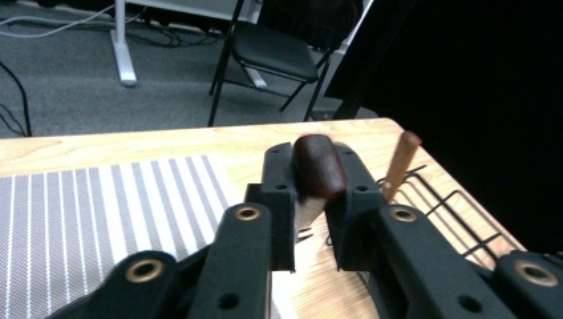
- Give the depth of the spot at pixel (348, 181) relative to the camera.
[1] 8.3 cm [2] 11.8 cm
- 1
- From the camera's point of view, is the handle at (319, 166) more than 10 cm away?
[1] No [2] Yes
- 1
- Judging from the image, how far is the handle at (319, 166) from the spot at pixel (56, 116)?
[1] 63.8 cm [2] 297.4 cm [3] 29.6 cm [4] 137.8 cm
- 4
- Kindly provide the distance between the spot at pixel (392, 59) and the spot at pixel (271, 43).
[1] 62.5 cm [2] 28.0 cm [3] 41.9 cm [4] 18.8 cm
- 1
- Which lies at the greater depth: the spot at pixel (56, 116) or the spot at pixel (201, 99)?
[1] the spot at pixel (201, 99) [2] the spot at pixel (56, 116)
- 1
